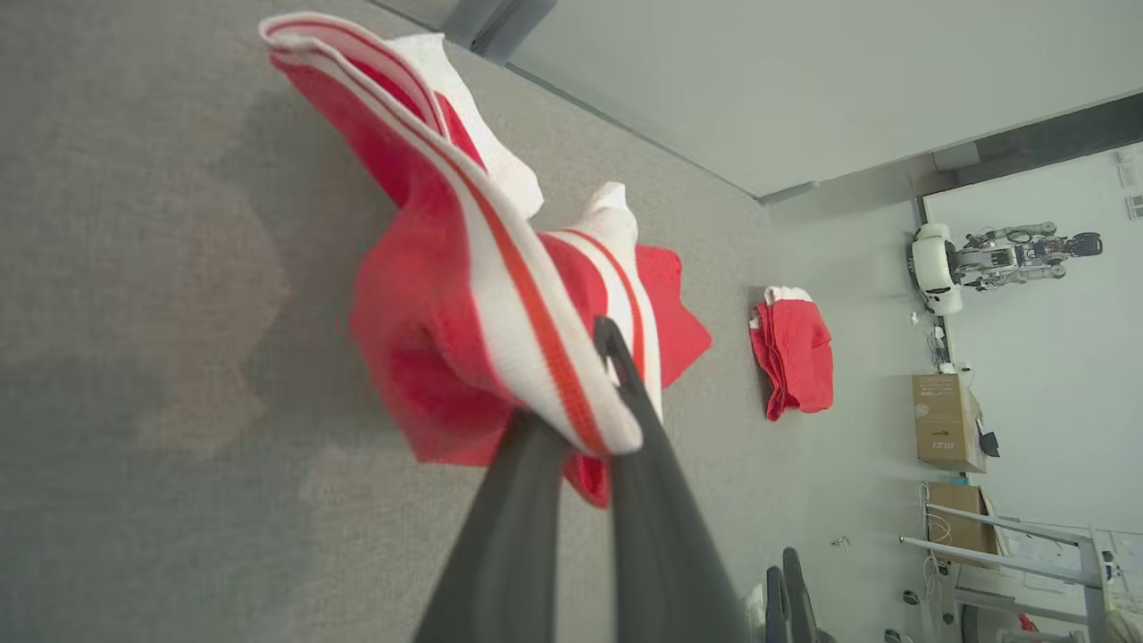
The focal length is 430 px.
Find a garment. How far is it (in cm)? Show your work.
Position in the image: (791, 338)
Endpoints: (780, 287), (806, 412)
Apparent size = √((806 - 780)² + (412 - 287)²) = 128 px
Real size ≈ 15.6 cm
Distance = focal length × real size / apparent size = 430 × 15.6 / 128 = 52.4 cm
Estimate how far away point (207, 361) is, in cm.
18.1
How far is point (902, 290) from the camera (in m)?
2.794
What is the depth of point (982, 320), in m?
2.962
